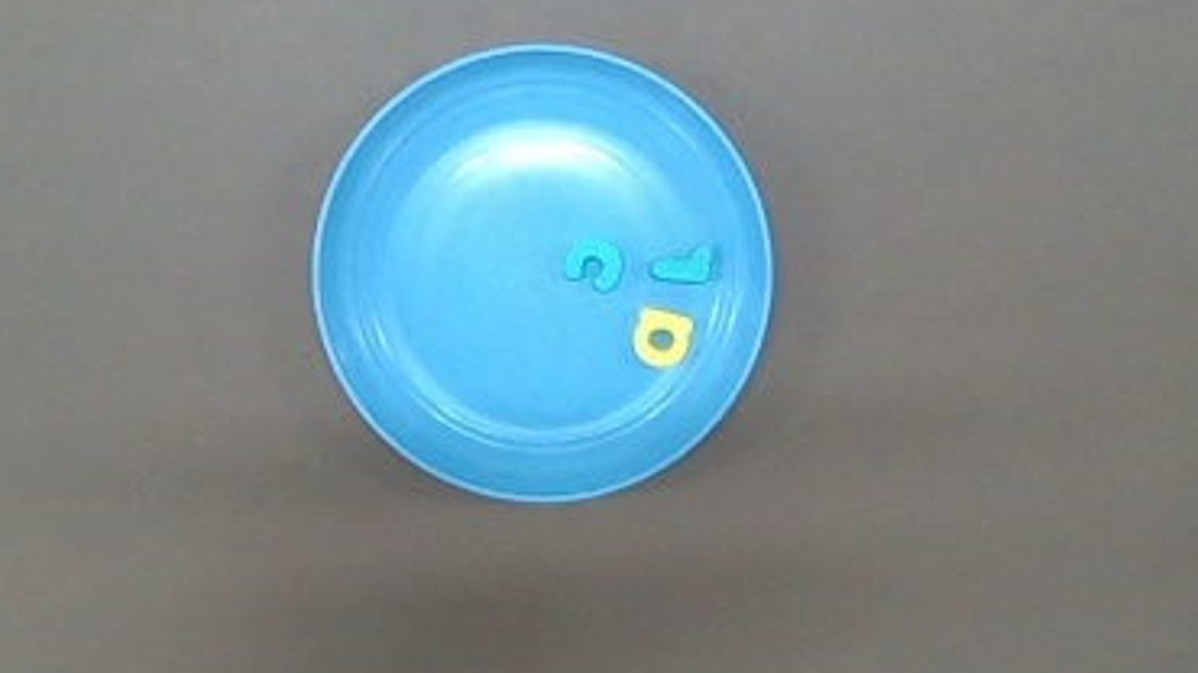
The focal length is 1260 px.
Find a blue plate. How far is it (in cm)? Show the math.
Position in the image: (545, 231)
Edges: (315, 273), (772, 273)
Size in the image = 772 − 315 = 457 px
True size ≈ 19.8 cm
Distance from the camera = focal length × true size ÷ size in the image = 1260 × 19.8 ÷ 457 = 54.6 cm
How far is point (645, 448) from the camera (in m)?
0.56
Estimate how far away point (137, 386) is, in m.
0.57
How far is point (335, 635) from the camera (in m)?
0.59
